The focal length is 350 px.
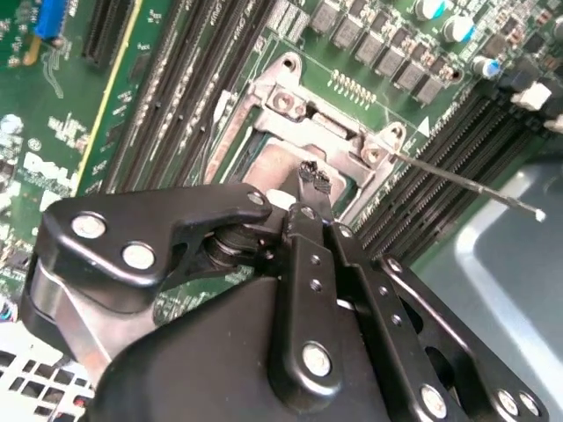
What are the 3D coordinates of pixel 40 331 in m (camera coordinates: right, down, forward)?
(-0.054, 0.028, 0.078)

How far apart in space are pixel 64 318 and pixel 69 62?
0.381ft

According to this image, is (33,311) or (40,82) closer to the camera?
(33,311)

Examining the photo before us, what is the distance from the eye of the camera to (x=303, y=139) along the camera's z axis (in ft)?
0.491

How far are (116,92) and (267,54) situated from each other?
0.059 m

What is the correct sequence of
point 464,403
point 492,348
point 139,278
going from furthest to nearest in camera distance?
point 492,348
point 464,403
point 139,278

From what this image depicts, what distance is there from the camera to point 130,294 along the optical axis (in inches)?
2.58

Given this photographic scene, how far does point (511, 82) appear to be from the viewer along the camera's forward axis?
0.418ft

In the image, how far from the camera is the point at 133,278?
2.55 inches

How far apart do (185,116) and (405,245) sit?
127mm

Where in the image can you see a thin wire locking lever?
(466,180)

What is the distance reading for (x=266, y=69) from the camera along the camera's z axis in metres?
0.141

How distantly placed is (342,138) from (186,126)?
0.224 ft

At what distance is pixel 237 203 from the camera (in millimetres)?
106

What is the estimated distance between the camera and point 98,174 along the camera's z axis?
0.487 ft

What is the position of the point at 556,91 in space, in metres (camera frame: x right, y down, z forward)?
(0.108, -0.046, 0.135)

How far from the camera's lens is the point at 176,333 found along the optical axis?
62 millimetres

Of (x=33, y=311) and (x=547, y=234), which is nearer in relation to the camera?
(x=33, y=311)
